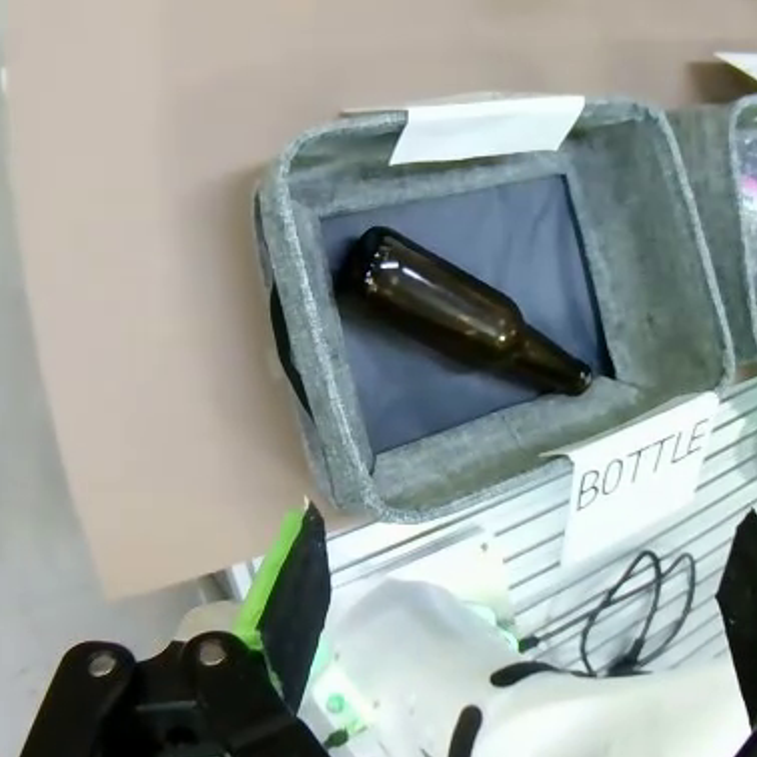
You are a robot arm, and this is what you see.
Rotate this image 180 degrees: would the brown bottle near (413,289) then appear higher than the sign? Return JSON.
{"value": "no"}

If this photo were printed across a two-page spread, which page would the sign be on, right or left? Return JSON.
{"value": "right"}

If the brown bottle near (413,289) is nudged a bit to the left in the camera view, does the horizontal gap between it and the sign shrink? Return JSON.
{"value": "no"}

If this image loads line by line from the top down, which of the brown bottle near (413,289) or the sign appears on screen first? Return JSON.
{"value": "the brown bottle"}

